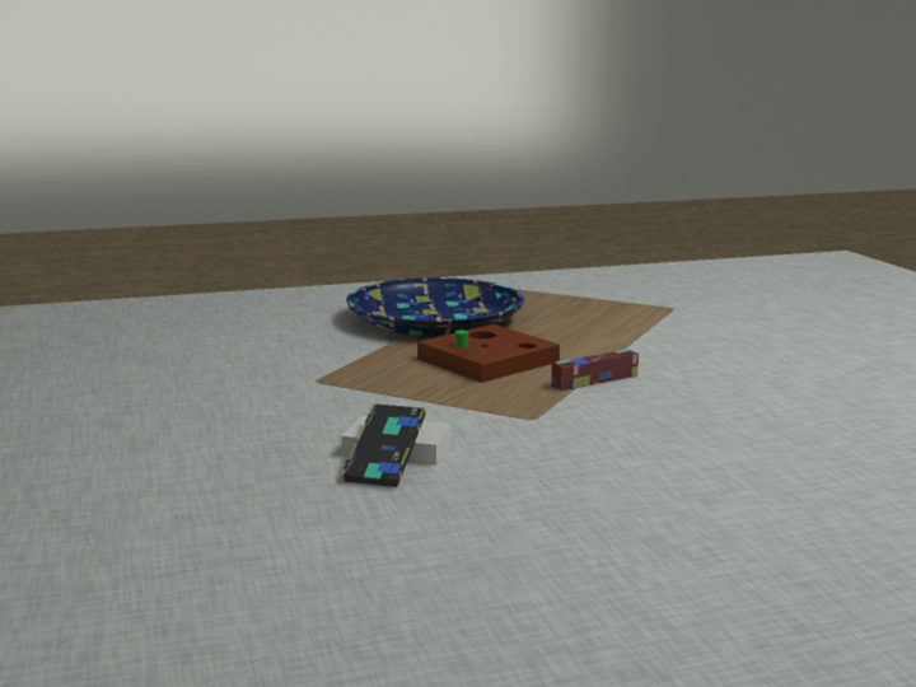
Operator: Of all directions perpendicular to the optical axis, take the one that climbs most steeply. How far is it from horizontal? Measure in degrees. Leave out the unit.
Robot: 74
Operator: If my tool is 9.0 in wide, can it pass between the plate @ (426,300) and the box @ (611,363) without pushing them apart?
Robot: No.
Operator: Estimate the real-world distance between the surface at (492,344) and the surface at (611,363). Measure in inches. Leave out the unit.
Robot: 5.0
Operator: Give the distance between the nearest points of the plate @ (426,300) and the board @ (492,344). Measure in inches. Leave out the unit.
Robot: 0.3
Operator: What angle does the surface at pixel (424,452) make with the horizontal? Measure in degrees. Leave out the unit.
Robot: 90
